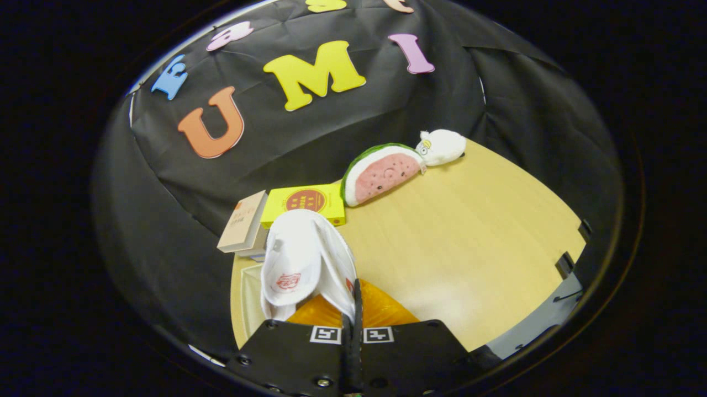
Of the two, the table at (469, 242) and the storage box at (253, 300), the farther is the table.
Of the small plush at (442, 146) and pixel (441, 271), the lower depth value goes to pixel (441, 271).
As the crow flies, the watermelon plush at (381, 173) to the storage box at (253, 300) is 20.0 inches.
